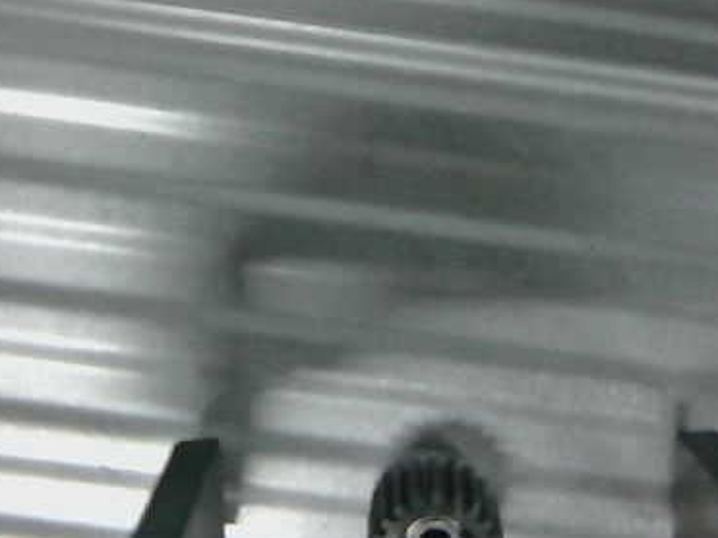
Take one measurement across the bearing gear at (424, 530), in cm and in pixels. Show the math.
Real span ≈ 2.1 cm
Edges: (368, 530), (500, 530)
Apparent span = 500 − 368 = 132 px
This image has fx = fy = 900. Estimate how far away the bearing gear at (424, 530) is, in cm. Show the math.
Distance = focal length × real span ÷ apparent span = 900 × 2.1 ÷ 132 = 14.3 cm
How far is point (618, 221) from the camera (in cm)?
14.5
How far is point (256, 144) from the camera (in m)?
0.143
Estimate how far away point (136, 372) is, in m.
0.147
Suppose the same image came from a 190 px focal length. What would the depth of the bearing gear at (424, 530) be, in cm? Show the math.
Distance = focal length × real span ÷ apparent span = 190 × 2.1 ÷ 132 = 3.0 cm
